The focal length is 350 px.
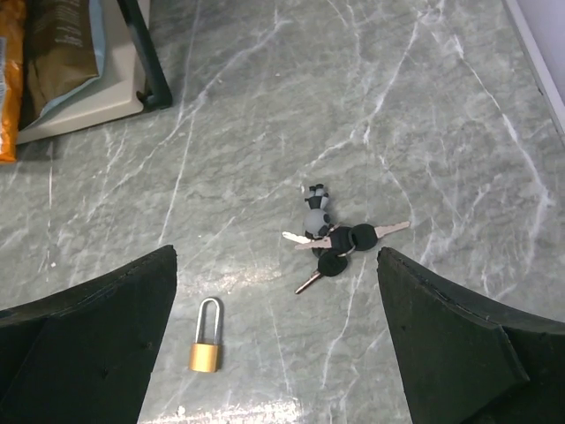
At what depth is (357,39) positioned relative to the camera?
41.5 centimetres

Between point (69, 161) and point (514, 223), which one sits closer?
point (514, 223)

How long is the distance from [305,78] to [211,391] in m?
0.365

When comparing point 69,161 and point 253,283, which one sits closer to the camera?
point 253,283

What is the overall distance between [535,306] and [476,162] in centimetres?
14.6

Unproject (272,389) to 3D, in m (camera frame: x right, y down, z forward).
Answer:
(-0.016, 0.178, 0.341)

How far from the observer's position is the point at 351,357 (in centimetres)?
33.2

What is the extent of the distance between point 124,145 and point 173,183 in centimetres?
9.8

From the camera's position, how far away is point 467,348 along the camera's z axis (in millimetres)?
74

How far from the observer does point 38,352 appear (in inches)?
2.67

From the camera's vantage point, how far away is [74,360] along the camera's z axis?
0.079 metres

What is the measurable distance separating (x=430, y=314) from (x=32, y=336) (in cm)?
9.2

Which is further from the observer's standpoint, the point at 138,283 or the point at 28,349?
the point at 138,283

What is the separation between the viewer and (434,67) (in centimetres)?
38.5

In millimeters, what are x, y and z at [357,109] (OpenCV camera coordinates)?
(78, -113, 393)

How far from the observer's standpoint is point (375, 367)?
0.326 metres

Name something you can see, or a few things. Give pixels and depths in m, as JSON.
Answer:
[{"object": "keys", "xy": [340, 238], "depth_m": 0.350}]

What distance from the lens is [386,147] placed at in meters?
0.375
